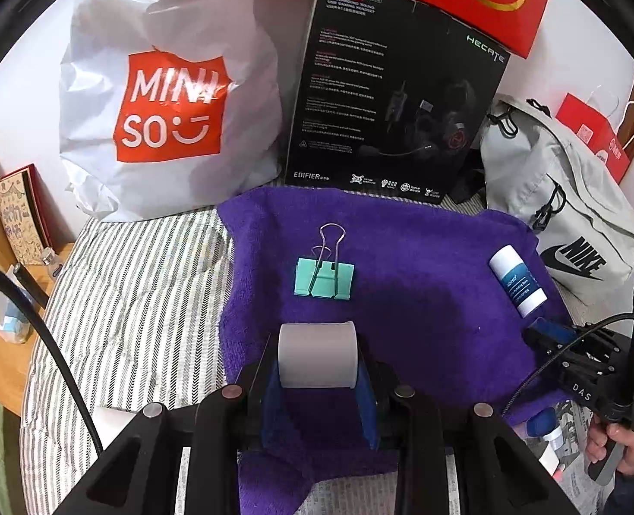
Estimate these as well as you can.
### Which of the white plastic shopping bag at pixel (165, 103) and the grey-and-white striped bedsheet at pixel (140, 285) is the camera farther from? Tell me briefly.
The grey-and-white striped bedsheet lies farther out.

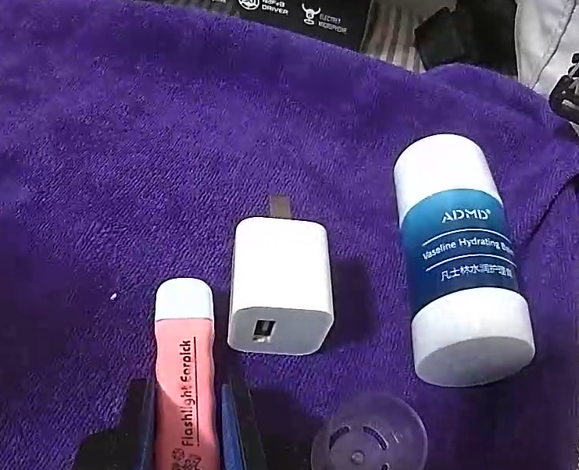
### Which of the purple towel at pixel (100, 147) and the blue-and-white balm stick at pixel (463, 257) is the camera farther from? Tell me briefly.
The purple towel lies farther out.

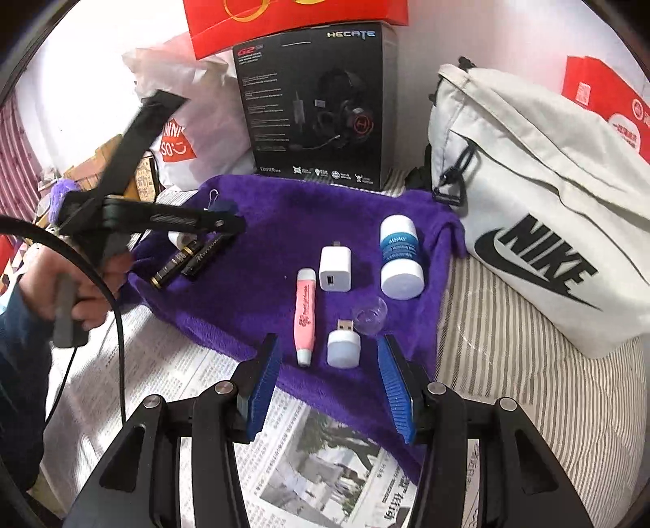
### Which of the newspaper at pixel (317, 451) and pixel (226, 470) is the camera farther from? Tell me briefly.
The newspaper at pixel (317, 451) lies farther out.

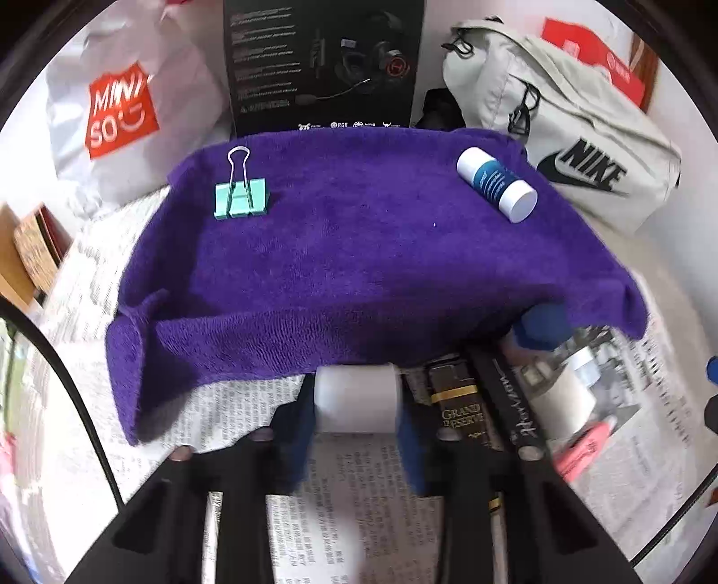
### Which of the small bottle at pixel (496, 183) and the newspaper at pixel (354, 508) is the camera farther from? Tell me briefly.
The small bottle lies farther out.

